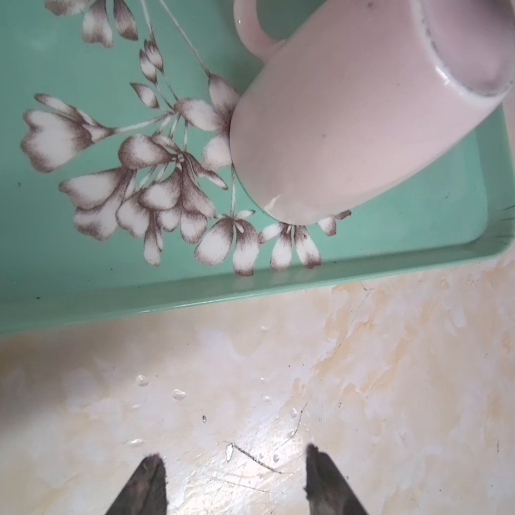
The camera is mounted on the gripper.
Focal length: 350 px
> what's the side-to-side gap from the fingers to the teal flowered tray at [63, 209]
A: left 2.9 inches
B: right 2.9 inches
A
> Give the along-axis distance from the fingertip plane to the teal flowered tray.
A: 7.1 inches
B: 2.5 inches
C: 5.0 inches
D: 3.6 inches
D
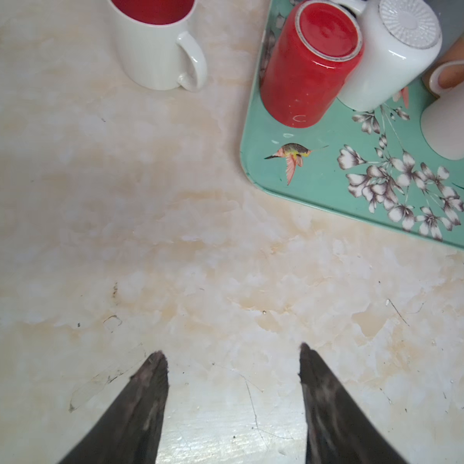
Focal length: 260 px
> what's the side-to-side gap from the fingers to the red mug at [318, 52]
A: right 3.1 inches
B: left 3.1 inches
A
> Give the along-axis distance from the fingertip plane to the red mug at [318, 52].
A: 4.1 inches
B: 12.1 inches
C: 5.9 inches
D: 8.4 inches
D
